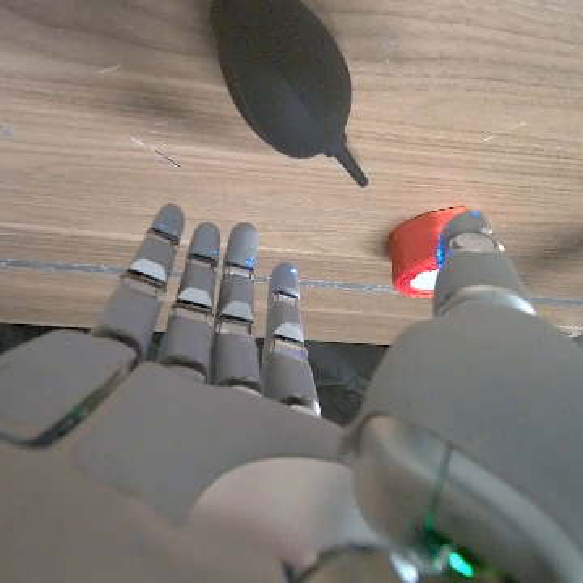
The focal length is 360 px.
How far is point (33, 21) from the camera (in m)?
0.175
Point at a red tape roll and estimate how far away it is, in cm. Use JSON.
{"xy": [426, 256], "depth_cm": 30.7}
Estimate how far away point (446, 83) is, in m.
0.201
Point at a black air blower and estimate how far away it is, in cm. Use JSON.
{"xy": [280, 73], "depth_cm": 14.7}
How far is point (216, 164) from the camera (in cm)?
26.2
